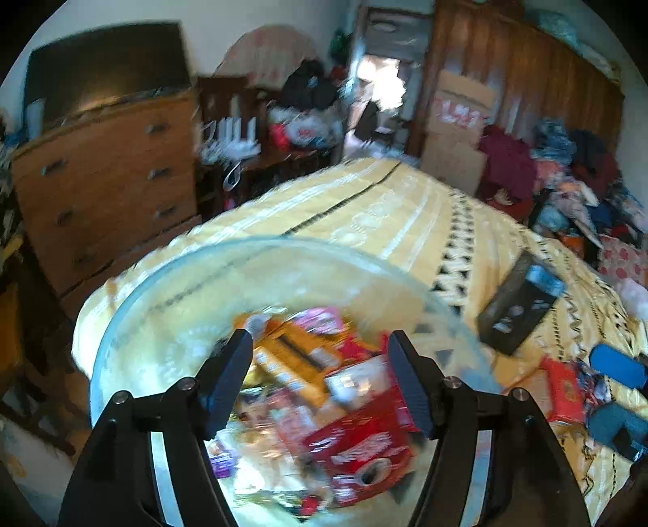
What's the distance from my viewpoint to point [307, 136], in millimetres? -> 1605 millimetres
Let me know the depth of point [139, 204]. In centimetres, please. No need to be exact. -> 76 centimetres
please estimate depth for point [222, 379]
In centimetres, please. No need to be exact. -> 8 centimetres
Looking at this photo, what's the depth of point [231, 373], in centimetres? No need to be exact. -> 9 centimetres
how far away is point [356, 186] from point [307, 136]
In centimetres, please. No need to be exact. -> 109 centimetres
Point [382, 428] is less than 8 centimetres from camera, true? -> No
